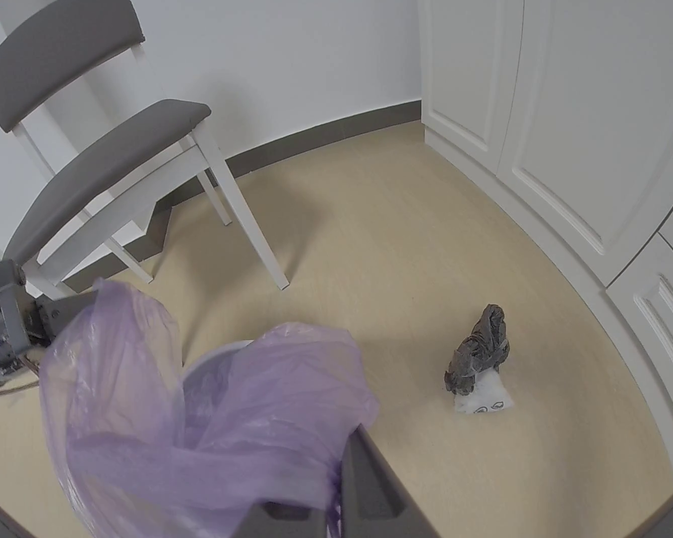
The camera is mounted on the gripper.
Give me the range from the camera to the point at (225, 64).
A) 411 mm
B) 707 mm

B) 707 mm

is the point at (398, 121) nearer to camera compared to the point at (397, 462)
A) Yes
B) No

B) No

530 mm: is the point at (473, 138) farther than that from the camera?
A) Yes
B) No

A) Yes

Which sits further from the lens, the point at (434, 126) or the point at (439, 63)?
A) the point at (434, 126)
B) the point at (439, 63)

A) the point at (434, 126)

